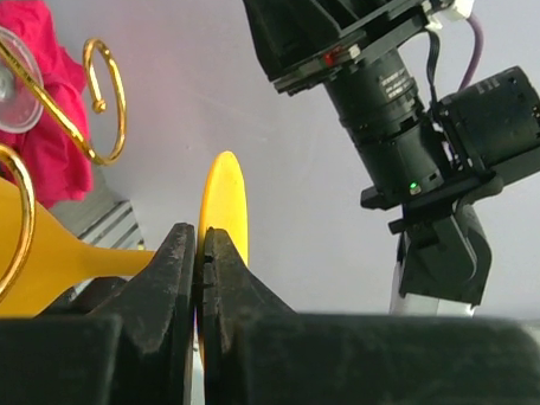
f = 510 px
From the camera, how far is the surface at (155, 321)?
Close to 79 millimeters.
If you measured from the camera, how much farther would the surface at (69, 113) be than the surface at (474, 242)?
By about 176 millimeters.
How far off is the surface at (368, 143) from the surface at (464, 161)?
Looks like 65 millimeters.
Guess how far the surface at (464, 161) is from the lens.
373 millimeters.
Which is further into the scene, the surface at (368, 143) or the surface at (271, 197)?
The surface at (271, 197) is further away.
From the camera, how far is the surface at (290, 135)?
I'd estimate 746 millimeters.
